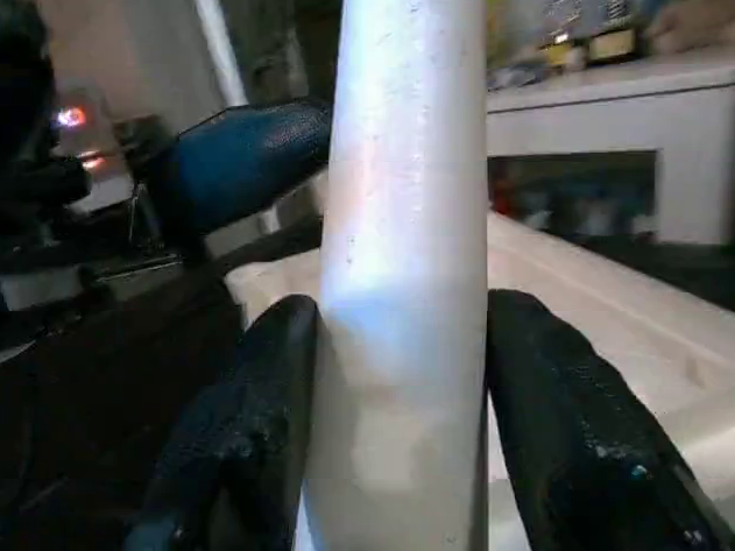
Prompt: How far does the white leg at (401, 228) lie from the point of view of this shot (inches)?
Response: 3.6 inches

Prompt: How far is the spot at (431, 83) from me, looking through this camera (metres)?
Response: 0.100 metres

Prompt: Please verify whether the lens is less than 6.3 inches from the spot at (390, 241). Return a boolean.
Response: true

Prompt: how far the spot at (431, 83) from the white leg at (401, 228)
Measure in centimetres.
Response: 3.4 centimetres

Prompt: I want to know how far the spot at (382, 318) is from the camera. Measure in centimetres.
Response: 8.9 centimetres

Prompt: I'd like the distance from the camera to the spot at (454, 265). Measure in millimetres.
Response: 93 millimetres

